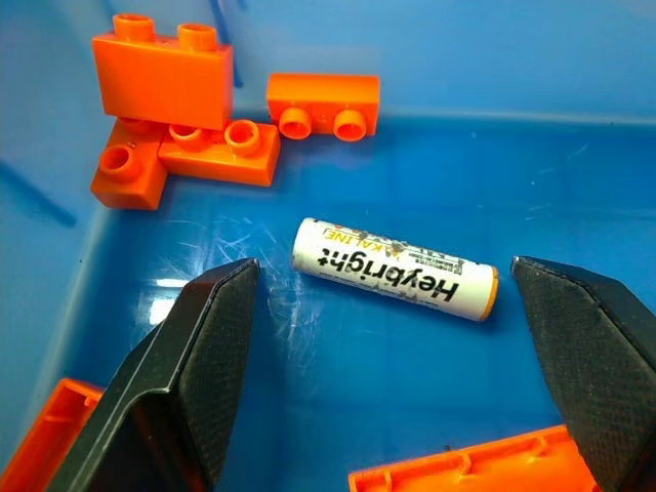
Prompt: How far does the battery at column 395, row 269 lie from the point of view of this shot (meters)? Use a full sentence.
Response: The range from the camera to the battery at column 395, row 269 is 0.095 meters.

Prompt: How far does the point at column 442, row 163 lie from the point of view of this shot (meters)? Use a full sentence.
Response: The range from the camera to the point at column 442, row 163 is 0.122 meters.

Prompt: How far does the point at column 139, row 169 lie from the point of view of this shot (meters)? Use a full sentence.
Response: The range from the camera to the point at column 139, row 169 is 0.109 meters.

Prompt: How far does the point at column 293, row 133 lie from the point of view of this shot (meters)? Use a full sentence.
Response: The range from the camera to the point at column 293, row 133 is 0.119 meters.

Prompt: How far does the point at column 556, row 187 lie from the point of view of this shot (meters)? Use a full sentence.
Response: The range from the camera to the point at column 556, row 187 is 0.119 meters.

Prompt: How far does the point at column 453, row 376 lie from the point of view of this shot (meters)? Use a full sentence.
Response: The range from the camera to the point at column 453, row 376 is 0.097 meters.

